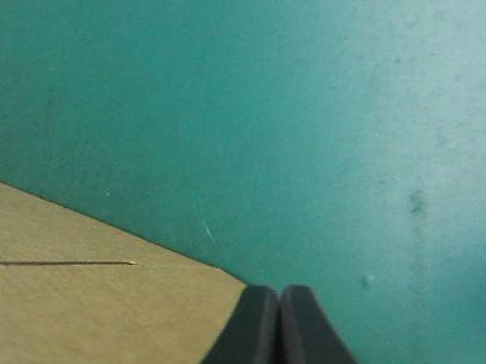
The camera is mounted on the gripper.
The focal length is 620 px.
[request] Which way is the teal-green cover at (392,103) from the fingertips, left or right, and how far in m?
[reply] 0.048 m right
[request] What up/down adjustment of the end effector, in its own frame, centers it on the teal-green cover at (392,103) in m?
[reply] 0.009 m up
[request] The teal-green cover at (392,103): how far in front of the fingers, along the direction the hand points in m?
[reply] 0.142 m
